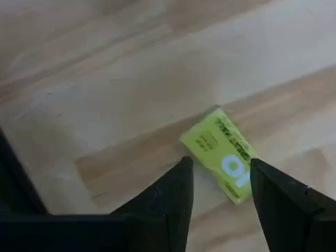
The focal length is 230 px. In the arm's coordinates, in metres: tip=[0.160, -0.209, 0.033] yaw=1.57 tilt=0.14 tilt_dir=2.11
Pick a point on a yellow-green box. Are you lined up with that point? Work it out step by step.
Yellow-green box: pixel (219, 154)
Spot straight below the gripper: (212, 146)
Gap right in the picture ~ 0.003 m
Gap up in the picture ~ -0.005 m
Picture right, in the arm's axes = (cos(yaw), sin(yaw)) = (cos(1.57), sin(1.57)) = (0.001, 1.000)
Picture up, in the arm's axes = (-sin(yaw), cos(yaw)) = (-1.000, 0.001)
Move = gap right * picture right + gap up * picture up = 0.003 * (0.001, 1.000) + (-0.005) * (-1.000, 0.001) = (0.005, 0.003) m
New position = tip + move = (0.160, -0.209) + (0.005, 0.003) = (0.165, -0.206) m
Distance to move = sqrt(0.005**2 + 0.003**2) = 0.006 m
Lined up (within 0.02 m)? 0.006 < 0.02, so yes
